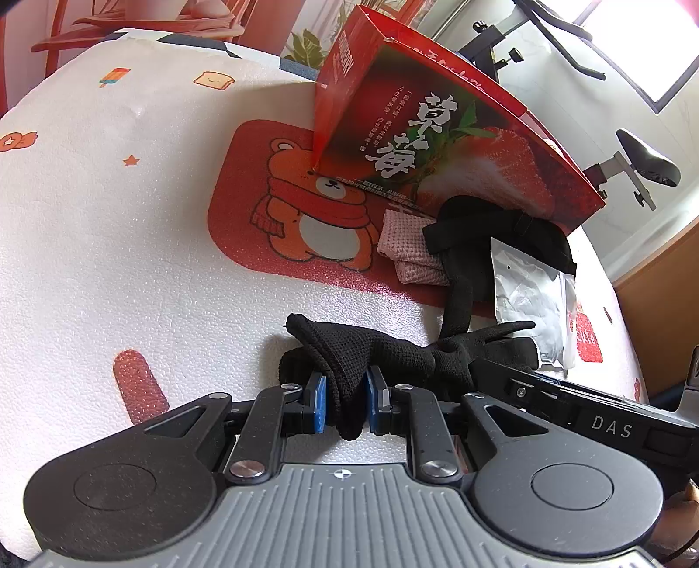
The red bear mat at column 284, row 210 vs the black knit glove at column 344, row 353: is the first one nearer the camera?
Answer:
no
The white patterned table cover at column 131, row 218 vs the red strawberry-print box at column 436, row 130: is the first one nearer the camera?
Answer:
yes
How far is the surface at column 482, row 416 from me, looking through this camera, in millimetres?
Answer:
80
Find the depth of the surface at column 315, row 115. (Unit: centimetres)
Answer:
31.1
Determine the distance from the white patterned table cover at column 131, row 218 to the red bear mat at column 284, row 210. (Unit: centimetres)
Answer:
10.8
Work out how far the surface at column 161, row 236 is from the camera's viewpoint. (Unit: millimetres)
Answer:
174
